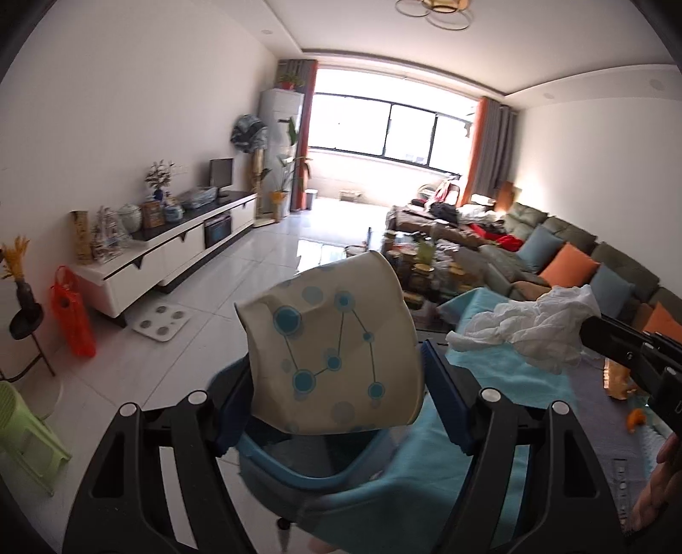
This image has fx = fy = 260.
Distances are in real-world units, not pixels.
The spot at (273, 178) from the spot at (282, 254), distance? 133 centimetres.
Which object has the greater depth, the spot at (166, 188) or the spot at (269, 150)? The spot at (269, 150).
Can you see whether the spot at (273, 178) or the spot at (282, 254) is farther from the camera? The spot at (273, 178).
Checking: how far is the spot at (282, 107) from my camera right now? 278 centimetres.
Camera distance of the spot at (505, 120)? 286 centimetres.
